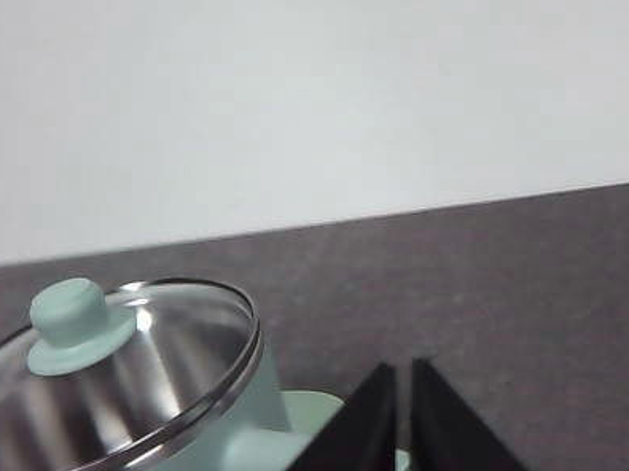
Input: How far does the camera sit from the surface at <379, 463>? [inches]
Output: 3.8 inches.
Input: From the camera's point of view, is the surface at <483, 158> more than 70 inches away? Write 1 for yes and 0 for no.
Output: 0
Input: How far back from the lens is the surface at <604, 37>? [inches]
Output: 26.3 inches.
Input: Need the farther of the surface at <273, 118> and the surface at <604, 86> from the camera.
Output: The surface at <273, 118>.
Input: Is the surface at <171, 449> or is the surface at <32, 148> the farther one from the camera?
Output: The surface at <32, 148>.
